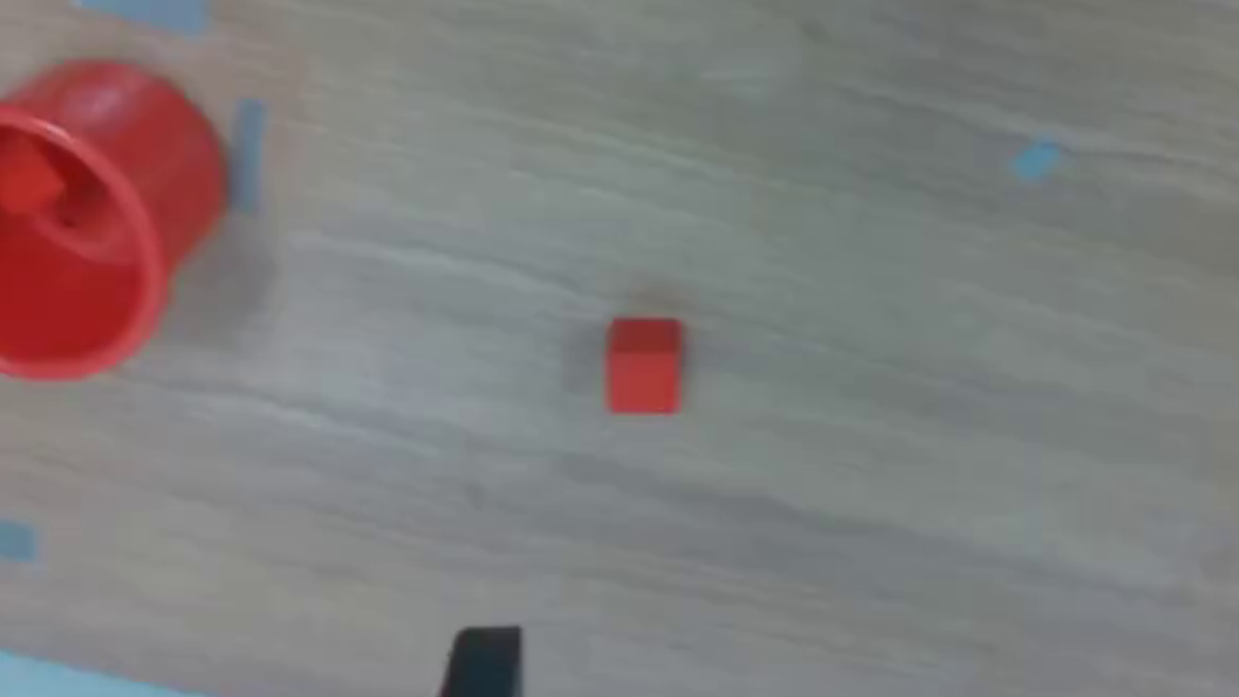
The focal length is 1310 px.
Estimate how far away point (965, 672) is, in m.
0.538
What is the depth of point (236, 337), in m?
0.502
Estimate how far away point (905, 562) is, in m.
0.518
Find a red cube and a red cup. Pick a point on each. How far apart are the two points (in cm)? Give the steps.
Red cube: at (642, 342), depth ≈ 46.6 cm
Red cup: at (56, 256), depth ≈ 47.0 cm
Offset across the image ≈ 21.0 cm
Depth offset = 47.0 - 46.6 = 0.4 cm
Straight-line distance = √(offset across the image² + depth offset²) = √(21.0² + 0.4²) = 21.0 cm
